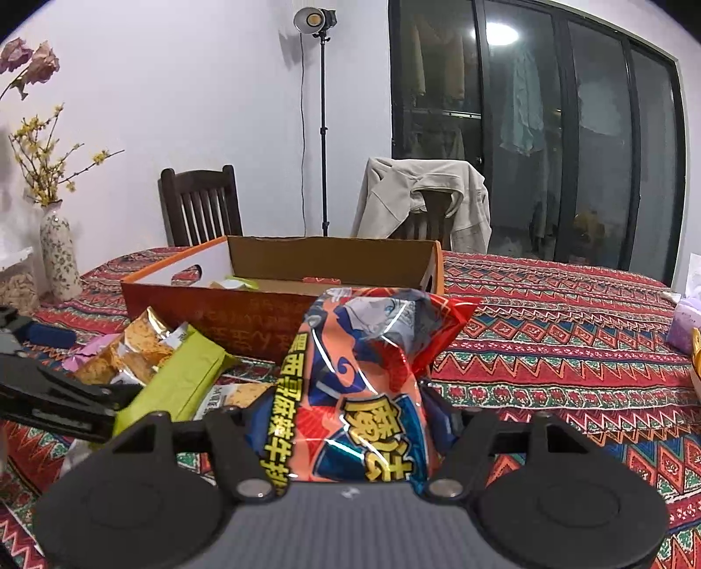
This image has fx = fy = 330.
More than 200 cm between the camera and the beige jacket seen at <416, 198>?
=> no
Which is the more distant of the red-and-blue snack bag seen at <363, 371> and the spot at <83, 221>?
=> spot at <83, 221>
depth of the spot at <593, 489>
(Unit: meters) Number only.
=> 0.045
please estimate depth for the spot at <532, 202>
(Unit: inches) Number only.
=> 78.5
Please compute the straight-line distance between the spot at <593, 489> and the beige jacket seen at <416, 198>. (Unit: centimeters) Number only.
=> 129.9
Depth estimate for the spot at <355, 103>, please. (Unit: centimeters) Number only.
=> 159.4
